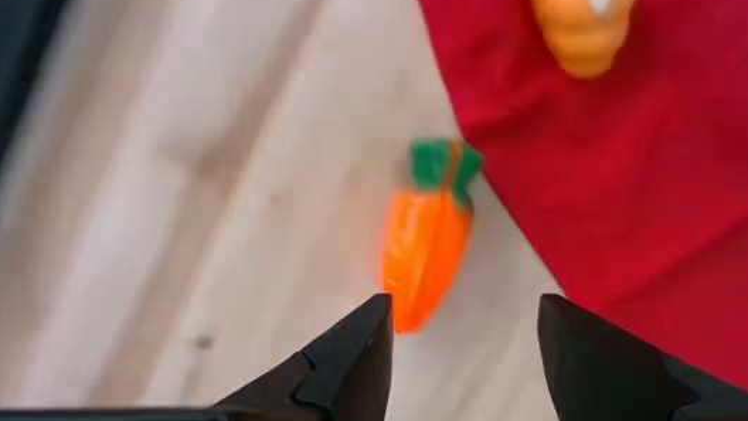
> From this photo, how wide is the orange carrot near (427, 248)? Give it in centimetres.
3.8 centimetres
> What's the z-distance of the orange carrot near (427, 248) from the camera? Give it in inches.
7.8 inches
